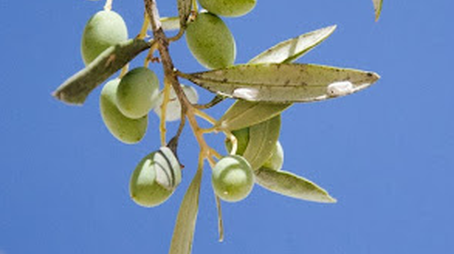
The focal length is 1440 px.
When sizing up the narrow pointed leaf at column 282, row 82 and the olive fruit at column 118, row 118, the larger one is the narrow pointed leaf.
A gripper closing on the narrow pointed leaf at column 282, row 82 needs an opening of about 1 cm.
